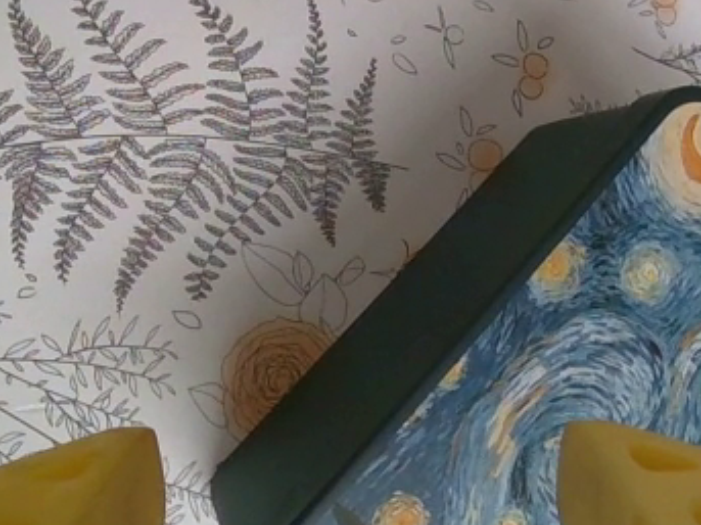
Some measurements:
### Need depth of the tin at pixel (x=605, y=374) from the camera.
7.6 in

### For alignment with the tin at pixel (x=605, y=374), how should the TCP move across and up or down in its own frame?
2.4 in right and 2.3 in down

